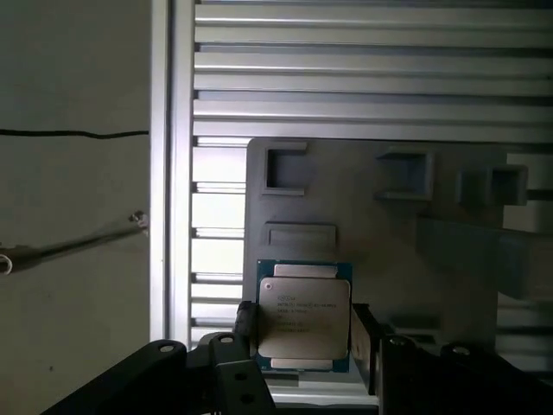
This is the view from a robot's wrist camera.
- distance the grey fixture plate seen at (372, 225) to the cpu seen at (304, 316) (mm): 151
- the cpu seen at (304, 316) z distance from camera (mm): 158
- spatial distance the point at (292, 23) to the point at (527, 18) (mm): 195
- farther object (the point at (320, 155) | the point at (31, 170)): point at (31, 170)
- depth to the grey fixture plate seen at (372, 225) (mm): 287
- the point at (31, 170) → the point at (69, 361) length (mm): 661
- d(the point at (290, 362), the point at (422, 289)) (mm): 177
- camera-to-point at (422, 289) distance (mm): 290
